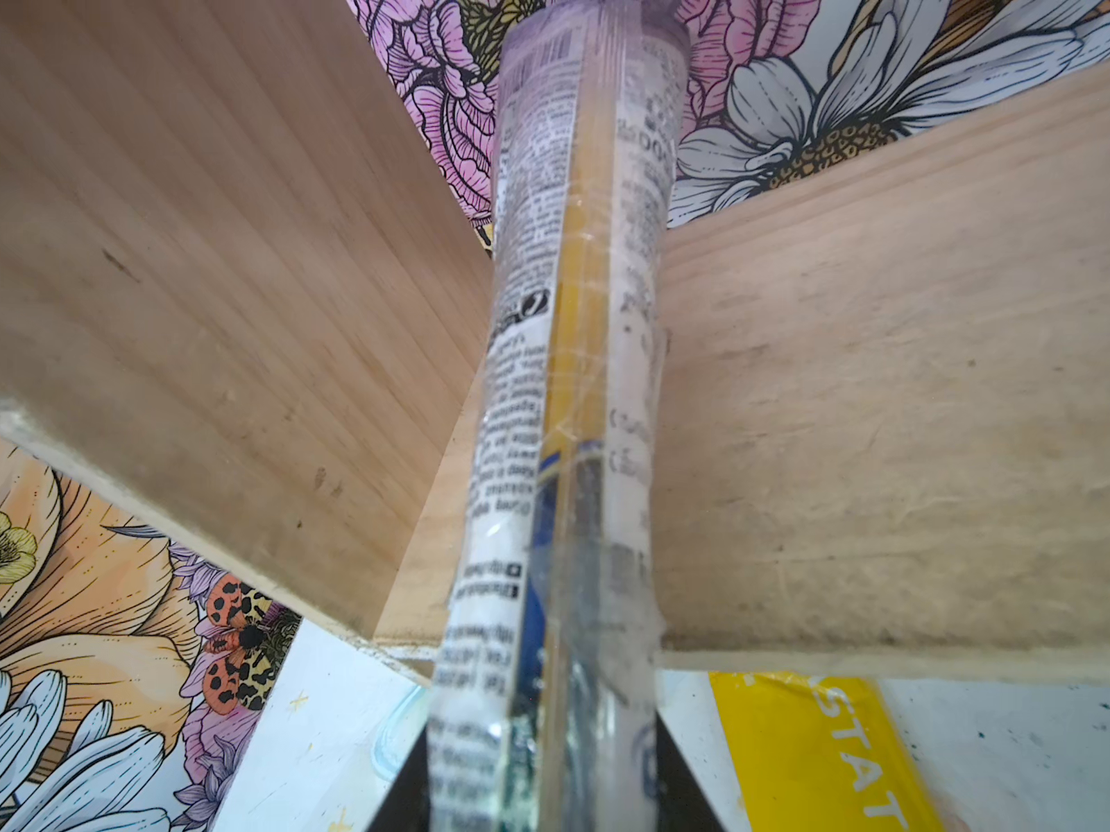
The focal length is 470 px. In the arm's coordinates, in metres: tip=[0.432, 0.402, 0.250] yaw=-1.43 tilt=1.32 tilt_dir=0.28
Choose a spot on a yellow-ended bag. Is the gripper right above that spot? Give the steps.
Yellow-ended bag: at (826, 772)
Going straight down, the gripper lands at: (584, 741)
Error right in the image ≈ 0.048 m
Error up in the image ≈ 0.026 m (measured in the arm's xy plane; from this camera angle, the point appears below the landing spot)
Image right, in the arm's axes = (cos(yaw), sin(yaw)) = (cos(-1.43), sin(-1.43)) = (0.140, -0.990)
Image up, in the arm's axes = (-sin(yaw), cos(yaw)) = (0.990, 0.140)
Move = error right * image right + error up * image up = 0.048 * (0.140, -0.990) + 0.026 * (0.990, 0.140) = (0.032, -0.044) m
Goal = tip + move = (0.432, 0.402) + (0.032, -0.044) = (0.464, 0.358) m
Length of the move = sqrt(0.032^2 + (-0.044)^2) = 0.054 m
Lined up (within 0.02 m)? 0.054 >= 0.02, so no
